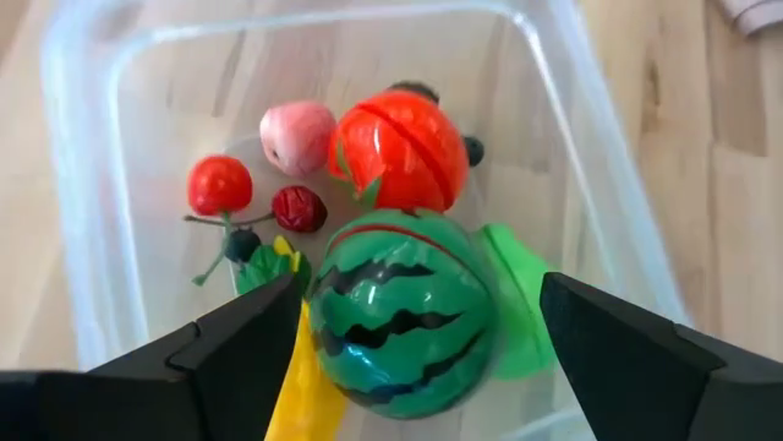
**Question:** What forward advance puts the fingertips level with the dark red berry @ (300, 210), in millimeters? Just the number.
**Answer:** 62

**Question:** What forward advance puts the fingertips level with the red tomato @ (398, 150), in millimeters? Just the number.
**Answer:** 49

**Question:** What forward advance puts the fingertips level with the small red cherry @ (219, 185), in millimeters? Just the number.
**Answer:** 53

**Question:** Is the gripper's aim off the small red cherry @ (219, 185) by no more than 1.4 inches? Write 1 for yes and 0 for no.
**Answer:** 0

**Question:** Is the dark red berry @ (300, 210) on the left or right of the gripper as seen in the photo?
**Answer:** left

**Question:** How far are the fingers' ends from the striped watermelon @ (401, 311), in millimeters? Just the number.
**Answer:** 10

